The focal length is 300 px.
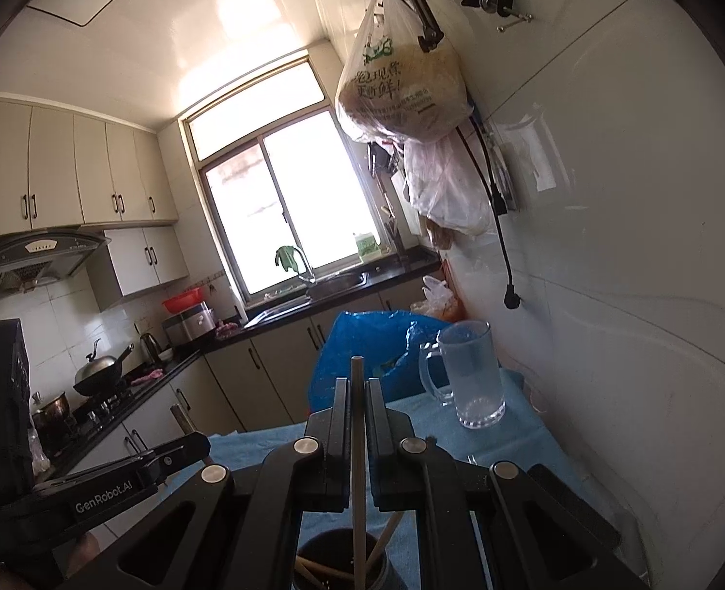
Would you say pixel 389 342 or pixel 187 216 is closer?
pixel 389 342

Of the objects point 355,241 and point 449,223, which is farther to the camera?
point 355,241

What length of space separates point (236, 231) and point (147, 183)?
816 millimetres

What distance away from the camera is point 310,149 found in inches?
76.02

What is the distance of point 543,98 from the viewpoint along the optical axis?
0.255 meters

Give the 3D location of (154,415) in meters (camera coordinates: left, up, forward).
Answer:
(0.947, -0.538, 1.032)

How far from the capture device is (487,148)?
46.4cm

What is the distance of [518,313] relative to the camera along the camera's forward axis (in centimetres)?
62.3

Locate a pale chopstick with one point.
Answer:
(358,459)

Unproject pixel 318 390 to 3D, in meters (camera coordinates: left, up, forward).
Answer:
(0.115, -0.252, 0.753)

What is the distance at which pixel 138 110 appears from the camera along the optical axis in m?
1.392

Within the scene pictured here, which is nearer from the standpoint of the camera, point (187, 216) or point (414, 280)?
point (414, 280)

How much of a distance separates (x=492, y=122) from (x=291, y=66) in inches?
85.82

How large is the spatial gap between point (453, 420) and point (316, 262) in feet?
5.829

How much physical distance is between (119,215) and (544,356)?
6.879 ft

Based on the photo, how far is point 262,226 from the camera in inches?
81.55

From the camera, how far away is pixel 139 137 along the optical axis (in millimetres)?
1570

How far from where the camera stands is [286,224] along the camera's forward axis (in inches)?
80.87

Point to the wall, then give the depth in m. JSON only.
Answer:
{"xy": [527, 91], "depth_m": 0.276}
